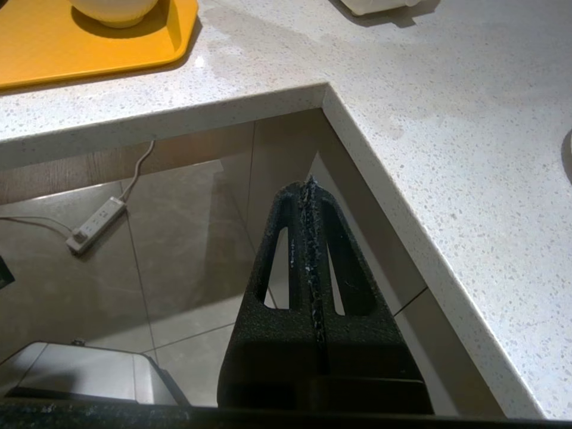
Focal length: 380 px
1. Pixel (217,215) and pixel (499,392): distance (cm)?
I get 107.6 cm.
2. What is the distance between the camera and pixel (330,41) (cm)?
Its depth is about 44.8 cm.
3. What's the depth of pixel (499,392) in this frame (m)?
I'd say 0.298 m.
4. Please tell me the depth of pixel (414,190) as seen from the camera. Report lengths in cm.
Estimated at 34.8 cm.
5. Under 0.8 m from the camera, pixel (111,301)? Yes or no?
no
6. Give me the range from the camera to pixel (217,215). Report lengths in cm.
Roughly 129.0 cm.
